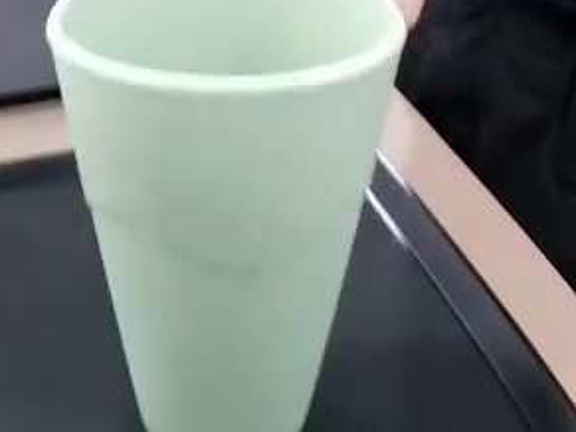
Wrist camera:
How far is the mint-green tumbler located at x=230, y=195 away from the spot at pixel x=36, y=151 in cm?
Approximately 29.4 centimeters
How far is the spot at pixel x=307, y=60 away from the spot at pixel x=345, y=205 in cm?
Approximately 5.4 centimeters
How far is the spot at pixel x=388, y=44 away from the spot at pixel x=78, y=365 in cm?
Approximately 19.5 centimeters
